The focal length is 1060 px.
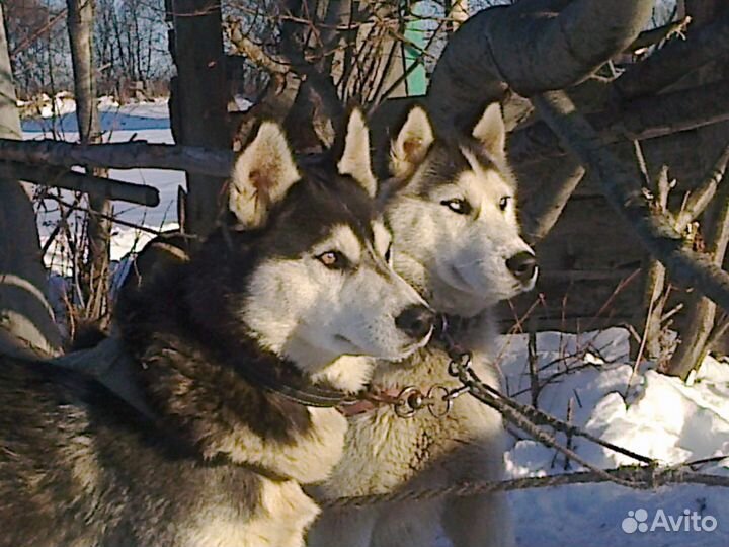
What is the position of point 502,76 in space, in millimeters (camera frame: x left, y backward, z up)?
(-465, -3580, 662)

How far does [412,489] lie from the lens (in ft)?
10.9

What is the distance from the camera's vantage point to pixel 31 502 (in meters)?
2.39

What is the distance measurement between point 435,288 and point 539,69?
76cm

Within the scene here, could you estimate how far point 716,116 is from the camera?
3812 millimetres

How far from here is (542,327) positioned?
650 cm

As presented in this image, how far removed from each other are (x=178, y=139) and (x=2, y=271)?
172cm

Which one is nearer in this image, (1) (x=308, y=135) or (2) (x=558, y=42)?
(2) (x=558, y=42)

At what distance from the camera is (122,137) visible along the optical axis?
19672 mm

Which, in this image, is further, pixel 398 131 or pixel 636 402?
pixel 636 402

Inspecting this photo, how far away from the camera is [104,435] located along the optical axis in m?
2.48

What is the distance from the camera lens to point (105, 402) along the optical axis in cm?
253

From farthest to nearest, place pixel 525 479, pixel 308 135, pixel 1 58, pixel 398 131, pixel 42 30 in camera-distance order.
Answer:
pixel 42 30, pixel 308 135, pixel 1 58, pixel 398 131, pixel 525 479

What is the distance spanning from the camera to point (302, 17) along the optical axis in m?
5.46

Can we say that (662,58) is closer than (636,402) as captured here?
Yes

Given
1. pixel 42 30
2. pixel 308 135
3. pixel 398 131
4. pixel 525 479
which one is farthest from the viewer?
pixel 42 30

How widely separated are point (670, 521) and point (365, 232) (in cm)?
211

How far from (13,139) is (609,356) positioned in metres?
3.50

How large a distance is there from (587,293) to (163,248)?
3.92 metres

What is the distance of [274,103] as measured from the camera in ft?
18.2

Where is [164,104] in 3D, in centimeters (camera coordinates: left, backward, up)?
(430, -2291, 363)

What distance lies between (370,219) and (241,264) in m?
0.40

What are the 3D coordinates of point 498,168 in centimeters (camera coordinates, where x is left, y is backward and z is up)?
(-47, -370, 36)
